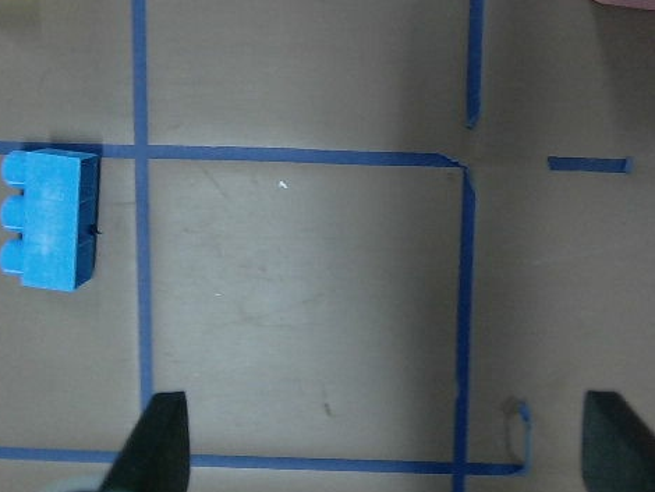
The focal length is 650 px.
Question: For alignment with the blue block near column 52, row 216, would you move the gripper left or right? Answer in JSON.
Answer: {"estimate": "left"}

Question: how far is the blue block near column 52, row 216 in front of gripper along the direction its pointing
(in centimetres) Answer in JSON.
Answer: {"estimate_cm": 28.6}

